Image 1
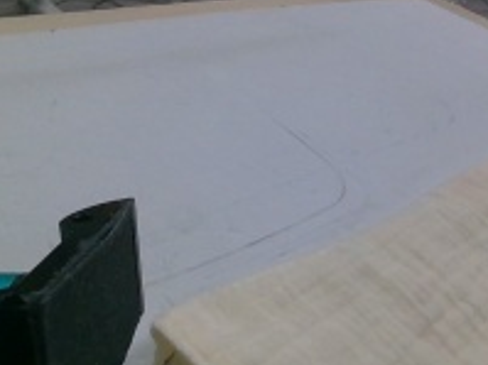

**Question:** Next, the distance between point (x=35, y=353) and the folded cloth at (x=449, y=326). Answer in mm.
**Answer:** 169

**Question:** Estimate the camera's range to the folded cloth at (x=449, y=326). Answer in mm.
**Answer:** 195

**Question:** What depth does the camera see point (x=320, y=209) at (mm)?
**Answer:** 255

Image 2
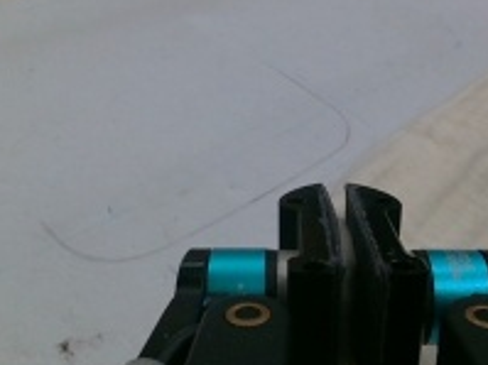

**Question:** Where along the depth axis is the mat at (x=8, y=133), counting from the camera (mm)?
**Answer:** 239

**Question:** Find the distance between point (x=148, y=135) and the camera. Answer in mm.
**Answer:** 243

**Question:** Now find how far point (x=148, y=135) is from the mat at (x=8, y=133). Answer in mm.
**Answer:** 59

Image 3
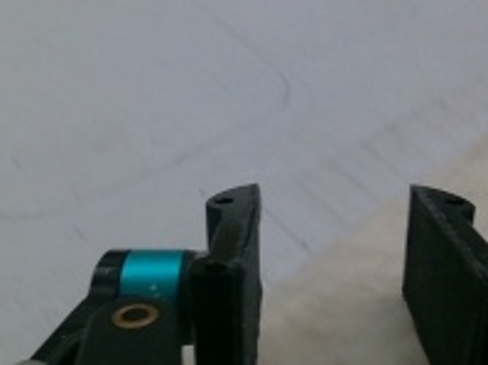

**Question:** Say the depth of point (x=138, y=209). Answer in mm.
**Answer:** 185

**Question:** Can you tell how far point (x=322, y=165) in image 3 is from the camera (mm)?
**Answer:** 213

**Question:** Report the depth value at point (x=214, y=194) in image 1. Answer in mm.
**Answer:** 253

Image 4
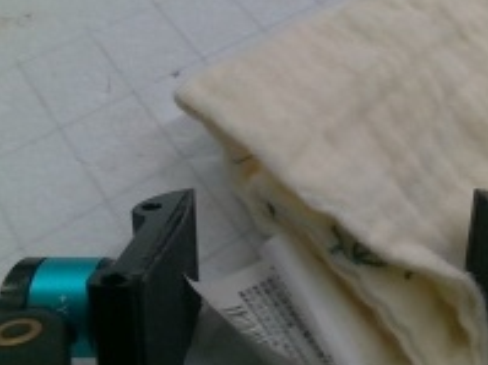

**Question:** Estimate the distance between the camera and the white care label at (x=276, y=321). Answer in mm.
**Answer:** 95

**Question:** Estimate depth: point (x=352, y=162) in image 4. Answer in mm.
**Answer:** 89

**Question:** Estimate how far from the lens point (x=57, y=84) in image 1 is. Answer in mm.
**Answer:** 313

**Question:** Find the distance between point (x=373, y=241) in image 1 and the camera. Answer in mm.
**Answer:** 220

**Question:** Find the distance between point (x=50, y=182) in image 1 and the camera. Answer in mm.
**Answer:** 243

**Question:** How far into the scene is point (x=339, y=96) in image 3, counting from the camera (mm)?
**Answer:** 248

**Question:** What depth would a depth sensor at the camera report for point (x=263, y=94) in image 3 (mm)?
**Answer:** 240

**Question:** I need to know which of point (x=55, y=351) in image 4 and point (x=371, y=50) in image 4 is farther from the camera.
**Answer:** point (x=371, y=50) in image 4

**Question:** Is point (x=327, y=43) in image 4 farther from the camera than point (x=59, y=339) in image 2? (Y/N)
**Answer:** N.

